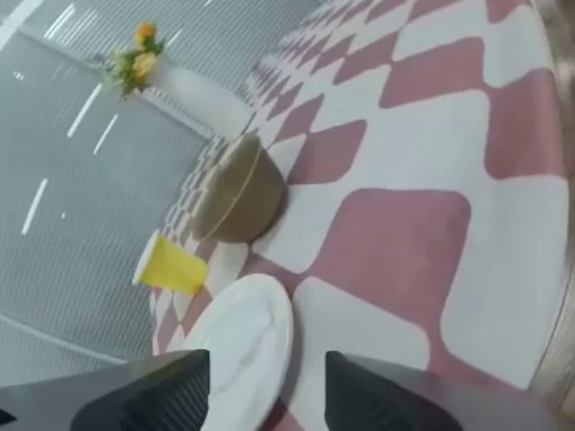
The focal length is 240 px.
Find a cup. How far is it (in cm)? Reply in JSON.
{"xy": [167, 265], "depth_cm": 29.4}
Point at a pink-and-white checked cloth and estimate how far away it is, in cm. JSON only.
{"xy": [408, 120], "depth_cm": 17.5}
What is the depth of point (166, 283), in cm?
30.3
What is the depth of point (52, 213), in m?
0.80
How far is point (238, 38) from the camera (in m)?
0.98
